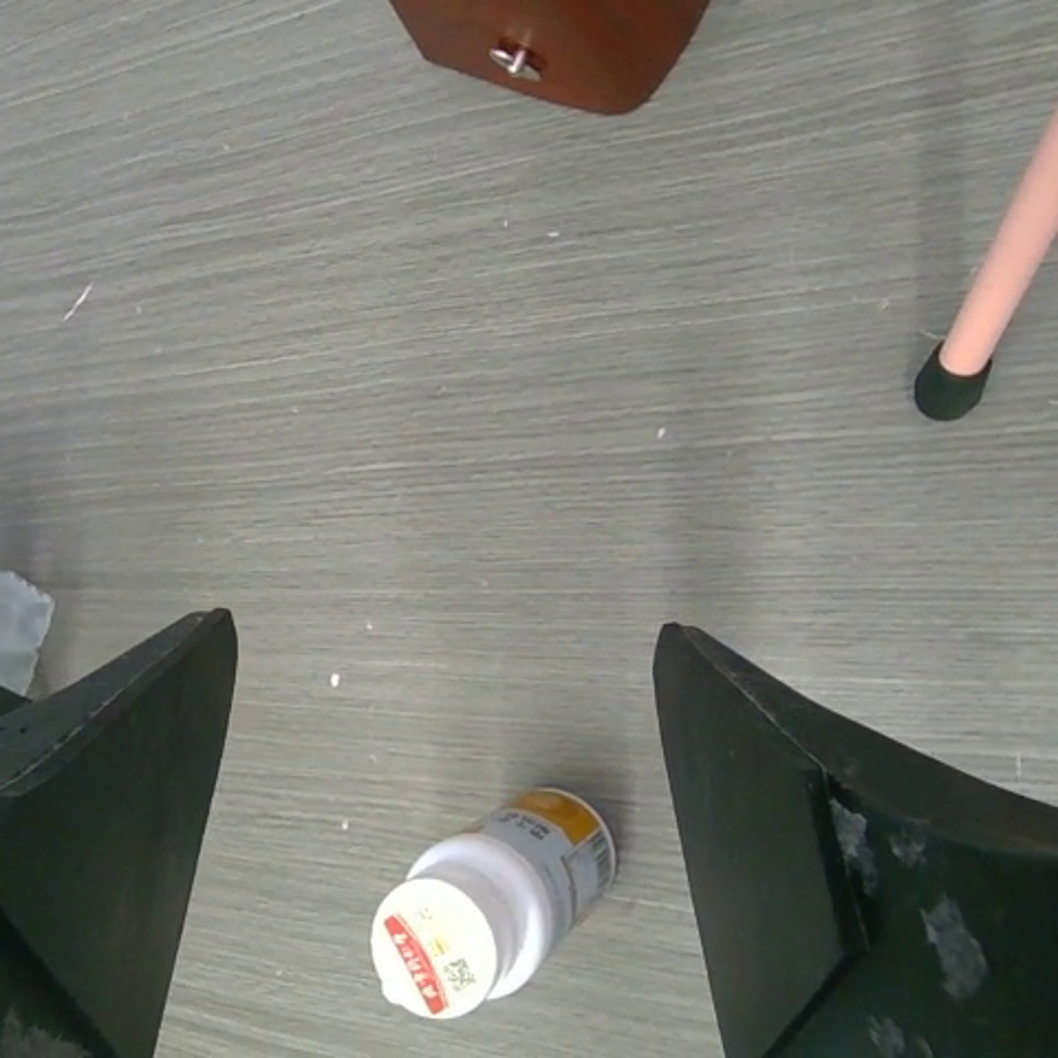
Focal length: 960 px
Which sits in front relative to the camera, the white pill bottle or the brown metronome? The white pill bottle
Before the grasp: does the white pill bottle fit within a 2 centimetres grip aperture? No
